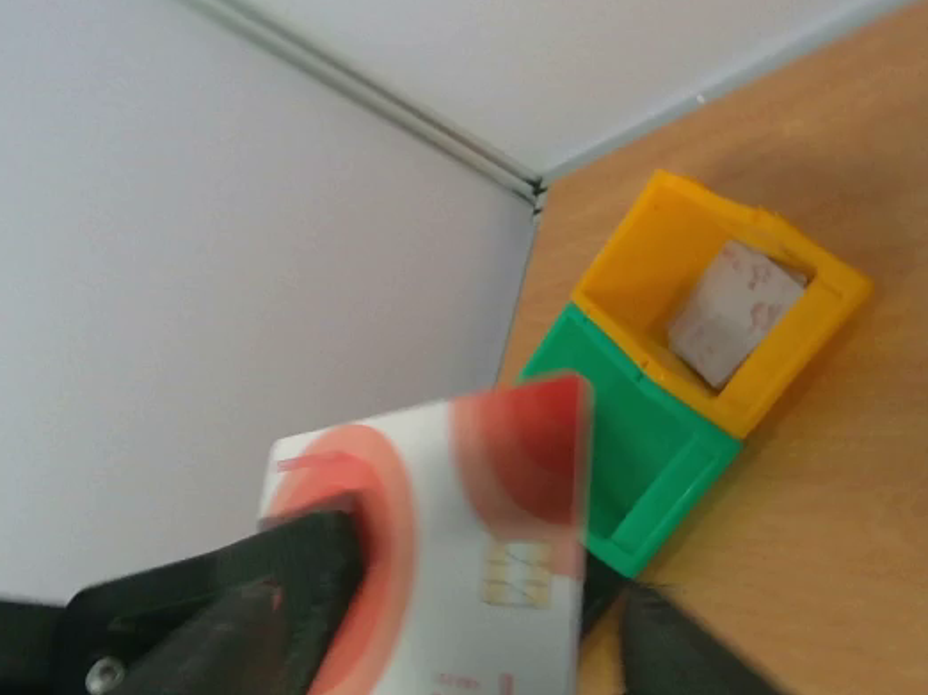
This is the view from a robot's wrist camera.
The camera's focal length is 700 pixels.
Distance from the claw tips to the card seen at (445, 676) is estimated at 15 millimeters.
